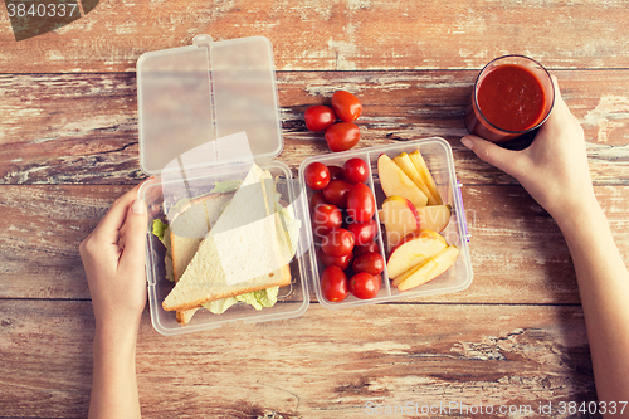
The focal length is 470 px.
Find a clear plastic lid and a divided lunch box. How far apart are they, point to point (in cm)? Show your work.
Clear plastic lid: at (208, 103), depth ≈ 42.7 cm
Divided lunch box: at (223, 146), depth ≈ 42.2 cm
Gap in the image plane ≈ 4.2 cm
Depth gap = 42.7 - 42.2 = 0.5 cm
Total distance = √(gap in the image plane² + depth gap²) = √(4.2² + 0.5²) = 4.2 cm
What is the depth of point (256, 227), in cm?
39.7
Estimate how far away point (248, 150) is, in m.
0.421
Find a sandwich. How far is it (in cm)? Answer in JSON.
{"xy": [229, 248], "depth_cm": 39.6}
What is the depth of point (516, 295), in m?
0.421
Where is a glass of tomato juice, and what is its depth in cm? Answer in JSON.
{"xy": [510, 98], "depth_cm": 38.1}
